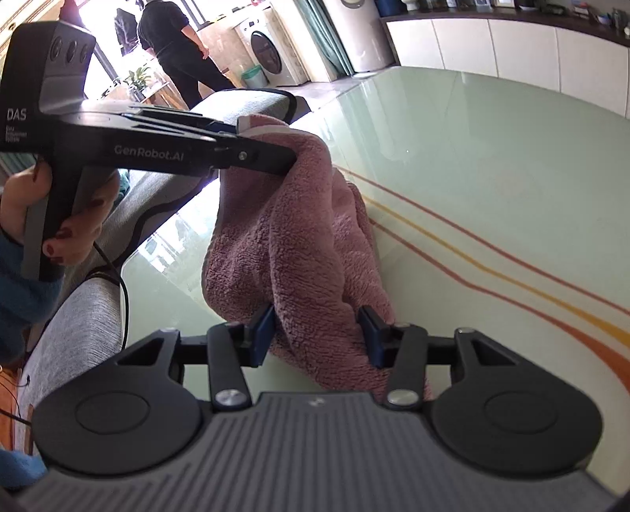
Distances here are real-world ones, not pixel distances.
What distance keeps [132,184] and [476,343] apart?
43.70 inches

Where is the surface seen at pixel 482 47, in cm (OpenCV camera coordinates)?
(85.9, -102.2, 108.0)

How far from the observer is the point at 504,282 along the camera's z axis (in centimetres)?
16.8

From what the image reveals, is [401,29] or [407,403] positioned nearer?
[407,403]

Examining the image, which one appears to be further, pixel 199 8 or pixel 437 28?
pixel 199 8

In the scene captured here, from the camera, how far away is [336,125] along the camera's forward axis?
423 mm

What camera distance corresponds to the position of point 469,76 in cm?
38.1

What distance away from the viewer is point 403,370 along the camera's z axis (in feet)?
0.227

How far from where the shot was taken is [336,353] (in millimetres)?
120

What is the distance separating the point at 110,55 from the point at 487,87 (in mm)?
3701

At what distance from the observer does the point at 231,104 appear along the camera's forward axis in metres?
1.014

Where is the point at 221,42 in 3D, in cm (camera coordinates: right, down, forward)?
(-110.2, -230.8, 262.1)

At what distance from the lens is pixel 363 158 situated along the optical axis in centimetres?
33.1

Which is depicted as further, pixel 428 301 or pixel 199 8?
pixel 199 8

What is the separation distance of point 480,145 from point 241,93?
43.73 inches

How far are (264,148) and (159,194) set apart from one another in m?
0.737

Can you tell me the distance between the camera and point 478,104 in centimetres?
31.7

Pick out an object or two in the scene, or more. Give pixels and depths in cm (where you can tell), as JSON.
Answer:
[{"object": "person", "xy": [177, 51]}, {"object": "grey sofa", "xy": [236, 106], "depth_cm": 95.0}, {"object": "pink towel", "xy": [299, 221], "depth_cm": 13.6}]
